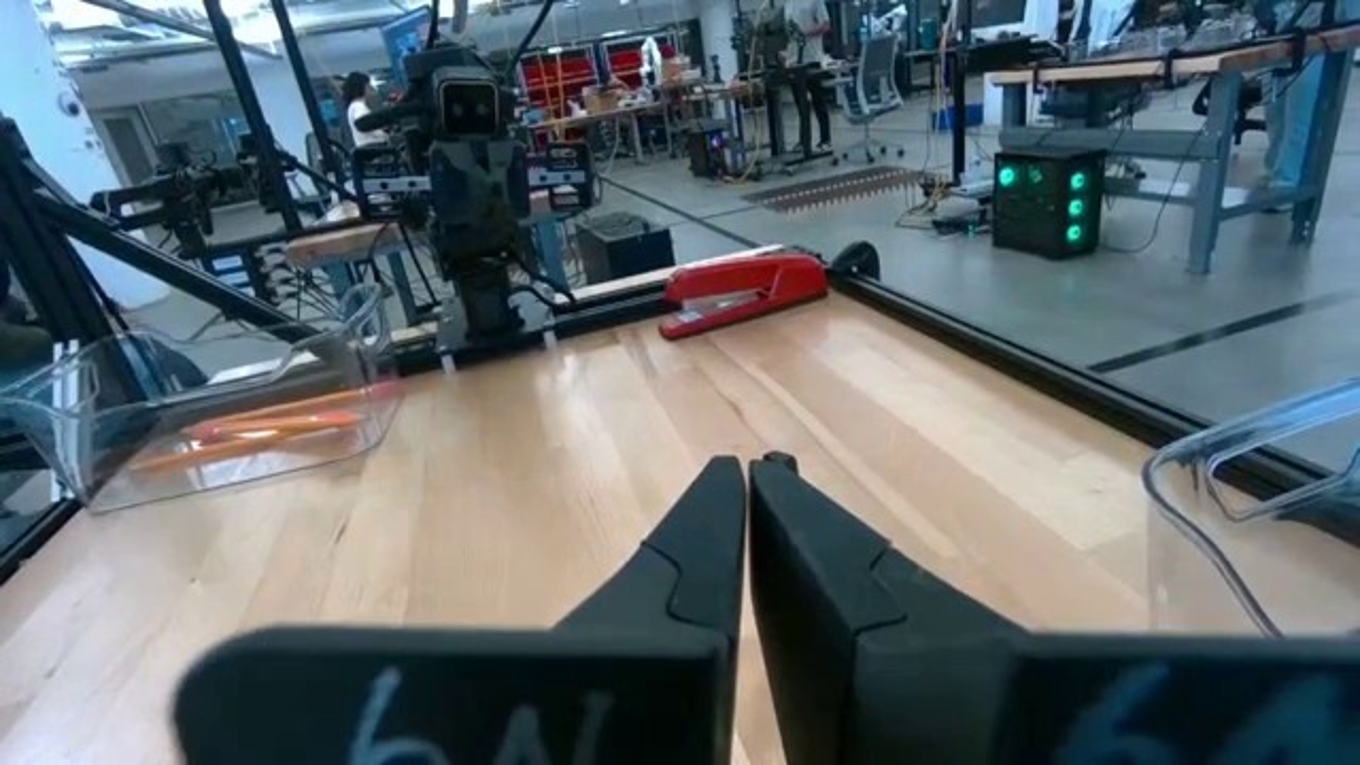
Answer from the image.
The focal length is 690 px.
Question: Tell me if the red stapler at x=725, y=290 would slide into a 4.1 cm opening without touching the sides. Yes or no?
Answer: no

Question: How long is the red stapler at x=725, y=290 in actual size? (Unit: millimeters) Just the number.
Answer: 158

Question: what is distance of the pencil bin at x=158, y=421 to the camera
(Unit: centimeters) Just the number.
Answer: 64.9

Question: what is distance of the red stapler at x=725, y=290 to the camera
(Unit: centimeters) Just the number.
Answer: 70.2

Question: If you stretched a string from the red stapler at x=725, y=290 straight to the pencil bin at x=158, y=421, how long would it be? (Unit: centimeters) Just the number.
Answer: 56.2

